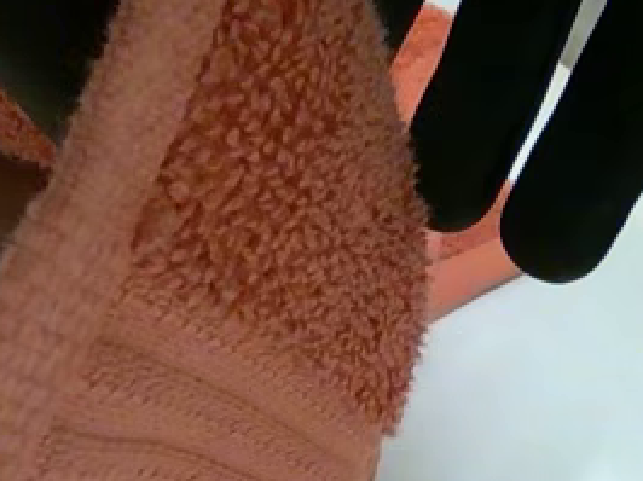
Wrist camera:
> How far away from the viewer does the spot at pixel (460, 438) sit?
0.263 m.
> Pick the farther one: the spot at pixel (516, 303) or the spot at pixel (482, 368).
The spot at pixel (516, 303).
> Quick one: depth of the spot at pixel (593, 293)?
0.380 m.
